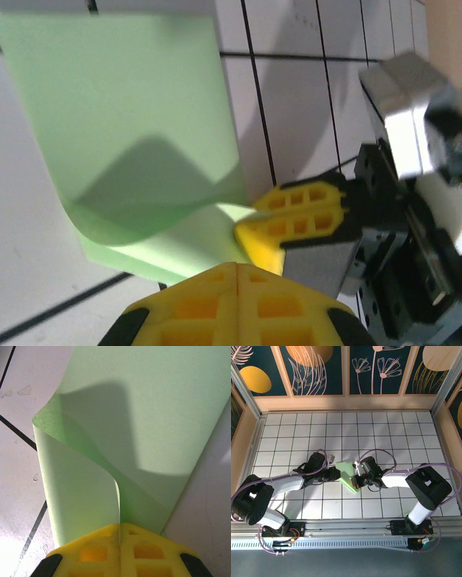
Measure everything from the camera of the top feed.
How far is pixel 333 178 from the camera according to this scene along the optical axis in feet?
0.55

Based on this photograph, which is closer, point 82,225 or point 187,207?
point 82,225

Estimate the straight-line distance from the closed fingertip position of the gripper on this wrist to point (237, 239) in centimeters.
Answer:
7.9

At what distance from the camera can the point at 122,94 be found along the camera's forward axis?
0.428 ft

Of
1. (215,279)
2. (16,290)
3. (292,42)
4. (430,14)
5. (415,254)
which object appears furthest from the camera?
(430,14)

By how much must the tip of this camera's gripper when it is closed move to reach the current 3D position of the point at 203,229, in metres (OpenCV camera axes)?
(-0.016, -0.004, 0.063)

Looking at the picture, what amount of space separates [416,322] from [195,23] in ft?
0.60

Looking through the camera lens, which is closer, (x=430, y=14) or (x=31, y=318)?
(x=31, y=318)

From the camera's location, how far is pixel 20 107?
104mm

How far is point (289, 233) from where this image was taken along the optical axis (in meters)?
0.15

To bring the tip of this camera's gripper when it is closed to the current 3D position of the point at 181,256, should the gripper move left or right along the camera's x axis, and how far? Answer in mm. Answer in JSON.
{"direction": "left", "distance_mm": 25}

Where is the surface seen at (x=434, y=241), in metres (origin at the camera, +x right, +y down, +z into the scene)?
(0.092, 0.030, 0.126)

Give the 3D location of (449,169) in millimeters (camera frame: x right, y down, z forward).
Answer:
(77, -2, 99)

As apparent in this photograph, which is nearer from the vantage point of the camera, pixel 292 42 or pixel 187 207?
pixel 187 207

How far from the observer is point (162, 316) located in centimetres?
6.2

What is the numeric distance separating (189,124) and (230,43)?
6.3 centimetres

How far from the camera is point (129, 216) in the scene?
132 mm

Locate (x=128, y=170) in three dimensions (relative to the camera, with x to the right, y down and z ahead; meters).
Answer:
(-0.047, -0.002, 0.132)

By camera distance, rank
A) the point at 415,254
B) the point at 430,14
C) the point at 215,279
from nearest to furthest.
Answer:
the point at 215,279 < the point at 415,254 < the point at 430,14

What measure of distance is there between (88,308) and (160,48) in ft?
0.41

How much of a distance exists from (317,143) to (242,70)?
99mm

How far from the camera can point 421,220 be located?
0.14 meters

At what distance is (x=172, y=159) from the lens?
0.15m

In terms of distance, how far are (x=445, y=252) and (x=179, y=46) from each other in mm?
160

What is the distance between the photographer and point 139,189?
5.34 inches

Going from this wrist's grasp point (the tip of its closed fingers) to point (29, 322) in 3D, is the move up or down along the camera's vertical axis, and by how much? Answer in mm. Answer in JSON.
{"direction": "down", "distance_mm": 21}

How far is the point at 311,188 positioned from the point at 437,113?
0.264 ft
